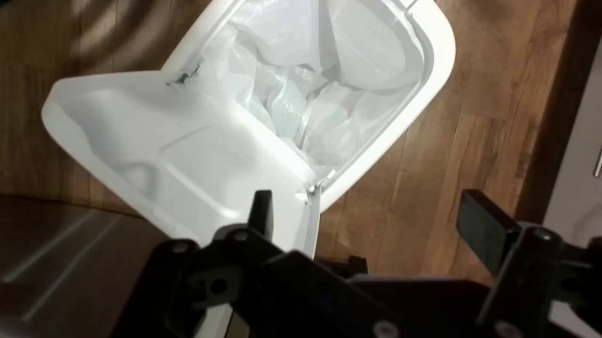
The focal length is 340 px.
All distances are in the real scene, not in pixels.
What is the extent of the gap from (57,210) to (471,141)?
1314mm

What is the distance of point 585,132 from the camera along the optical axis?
911 mm

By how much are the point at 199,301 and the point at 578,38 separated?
1.316 m

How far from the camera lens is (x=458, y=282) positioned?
0.096 meters

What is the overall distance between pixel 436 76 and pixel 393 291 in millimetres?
442

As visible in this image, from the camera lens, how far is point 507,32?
1039mm

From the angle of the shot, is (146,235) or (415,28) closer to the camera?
(415,28)

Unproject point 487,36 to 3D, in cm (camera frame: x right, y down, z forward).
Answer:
(55.7, -40.3, 104.1)

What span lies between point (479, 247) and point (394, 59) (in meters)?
0.443

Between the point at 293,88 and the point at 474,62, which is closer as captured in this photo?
the point at 293,88

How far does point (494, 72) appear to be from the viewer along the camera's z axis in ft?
3.478

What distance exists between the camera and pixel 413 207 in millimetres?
1136

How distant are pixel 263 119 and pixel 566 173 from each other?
847 millimetres

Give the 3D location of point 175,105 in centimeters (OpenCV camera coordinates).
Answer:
(-15.5, -7.9, 41.9)

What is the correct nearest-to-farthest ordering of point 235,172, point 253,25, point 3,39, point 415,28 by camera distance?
1. point 235,172
2. point 415,28
3. point 253,25
4. point 3,39

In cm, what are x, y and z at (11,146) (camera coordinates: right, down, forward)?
(-90.1, -7.3, 107.0)

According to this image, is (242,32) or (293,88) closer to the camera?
(242,32)

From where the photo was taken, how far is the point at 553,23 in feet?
3.402

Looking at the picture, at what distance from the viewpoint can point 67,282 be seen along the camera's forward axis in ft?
2.641

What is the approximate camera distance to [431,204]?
113.5 cm

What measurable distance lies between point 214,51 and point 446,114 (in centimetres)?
81.8

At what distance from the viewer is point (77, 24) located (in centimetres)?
101.1

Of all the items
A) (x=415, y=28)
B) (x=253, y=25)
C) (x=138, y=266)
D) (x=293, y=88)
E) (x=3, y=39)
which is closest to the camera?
(x=415, y=28)
